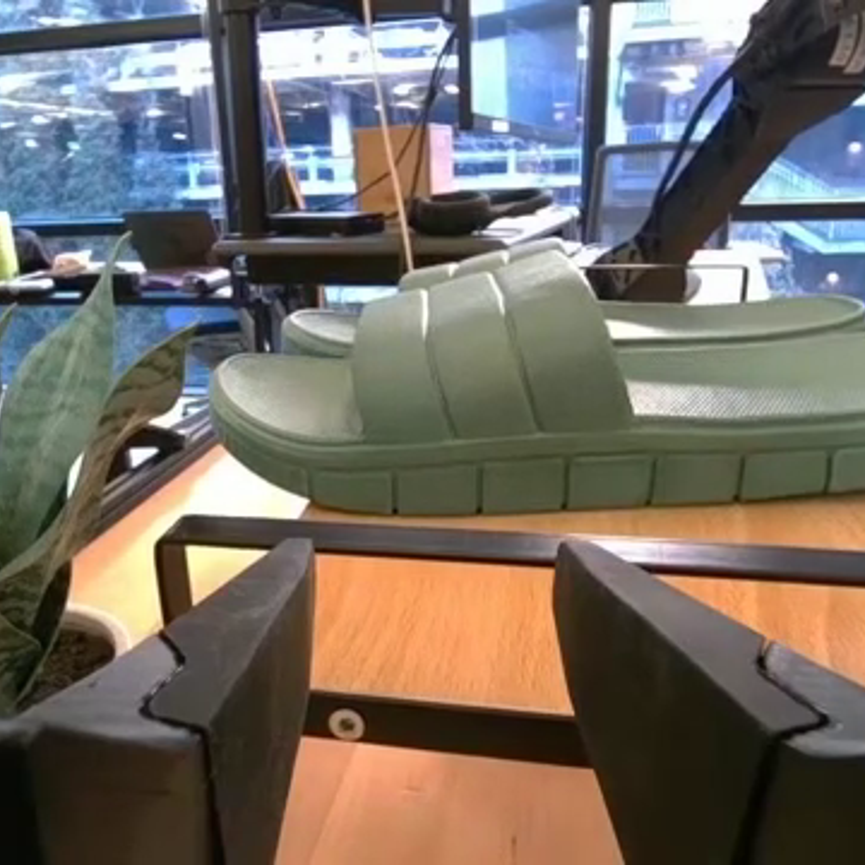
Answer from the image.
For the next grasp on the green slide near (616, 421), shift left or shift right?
right
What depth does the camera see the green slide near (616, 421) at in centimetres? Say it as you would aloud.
twenty-four centimetres
